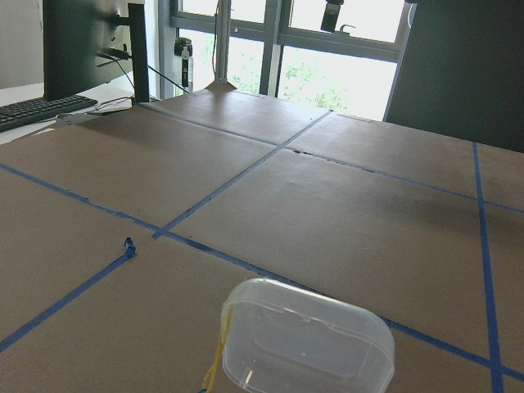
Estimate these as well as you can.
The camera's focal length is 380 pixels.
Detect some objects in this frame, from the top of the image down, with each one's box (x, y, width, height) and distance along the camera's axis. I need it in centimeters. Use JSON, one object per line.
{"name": "black computer monitor", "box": [43, 0, 106, 102], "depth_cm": 89.5}
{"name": "black keyboard", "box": [0, 95, 97, 37], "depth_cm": 106.4}

